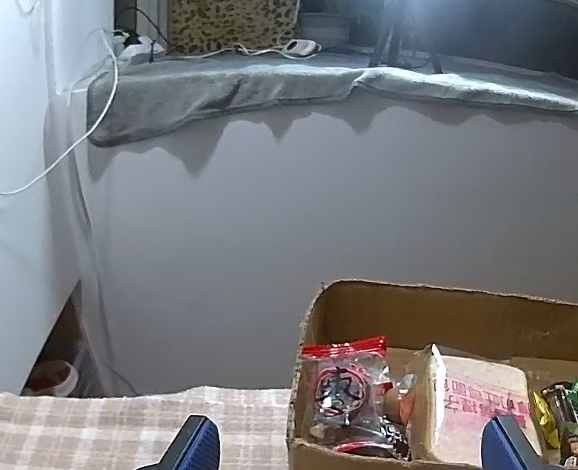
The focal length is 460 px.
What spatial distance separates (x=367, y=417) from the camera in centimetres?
24.0

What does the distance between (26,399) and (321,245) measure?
519 mm

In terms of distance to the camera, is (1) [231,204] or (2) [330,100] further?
(1) [231,204]

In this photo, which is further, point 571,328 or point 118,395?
point 118,395

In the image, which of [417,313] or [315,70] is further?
[315,70]

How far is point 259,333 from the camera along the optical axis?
0.807 metres

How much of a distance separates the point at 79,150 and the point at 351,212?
0.443 meters

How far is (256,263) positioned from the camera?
0.752m

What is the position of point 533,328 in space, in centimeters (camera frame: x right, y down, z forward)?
(20.7, 7.5, 34.2)

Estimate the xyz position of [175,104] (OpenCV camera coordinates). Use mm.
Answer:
(-168, -193, 636)

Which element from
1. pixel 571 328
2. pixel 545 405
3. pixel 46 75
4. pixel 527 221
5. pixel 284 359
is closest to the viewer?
pixel 545 405

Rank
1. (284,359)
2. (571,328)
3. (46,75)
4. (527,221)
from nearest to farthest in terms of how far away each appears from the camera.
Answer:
(571,328) → (46,75) → (527,221) → (284,359)

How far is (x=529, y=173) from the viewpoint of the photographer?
70.7cm

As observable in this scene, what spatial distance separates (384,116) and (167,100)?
322 millimetres

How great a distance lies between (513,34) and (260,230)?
1.177 meters

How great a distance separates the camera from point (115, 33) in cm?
87.8

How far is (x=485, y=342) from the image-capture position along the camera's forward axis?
0.353 meters

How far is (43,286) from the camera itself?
60.5cm

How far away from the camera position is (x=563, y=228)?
29.67 inches

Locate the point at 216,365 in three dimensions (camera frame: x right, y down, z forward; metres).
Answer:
(-0.142, 0.241, 0.832)

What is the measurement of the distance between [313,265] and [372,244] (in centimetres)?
10.3

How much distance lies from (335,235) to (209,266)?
0.213m

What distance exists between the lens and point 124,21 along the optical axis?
3.663 ft
